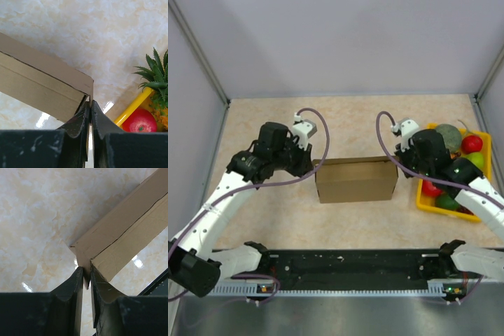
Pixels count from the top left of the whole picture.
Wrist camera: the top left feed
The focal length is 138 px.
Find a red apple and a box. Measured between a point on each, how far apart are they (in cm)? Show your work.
Red apple: pixel (140, 122), depth ≈ 29.1 cm
Box: pixel (24, 76), depth ≈ 15.8 cm
Difference across the image ≈ 19.9 cm
Depth difference = 29.1 - 15.8 = 13.3 cm
Total distance = √(difference across the image² + depth difference²) = √(19.9² + 13.3²) = 23.9 cm
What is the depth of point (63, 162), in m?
0.030
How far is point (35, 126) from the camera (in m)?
0.339
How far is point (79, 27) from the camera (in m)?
0.352
